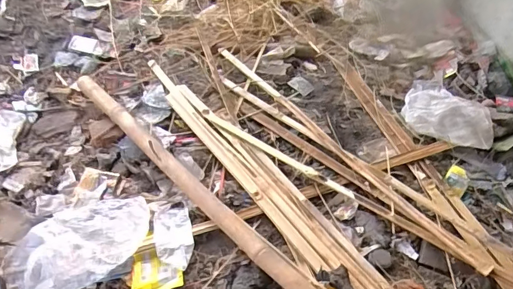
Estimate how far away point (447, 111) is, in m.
1.112
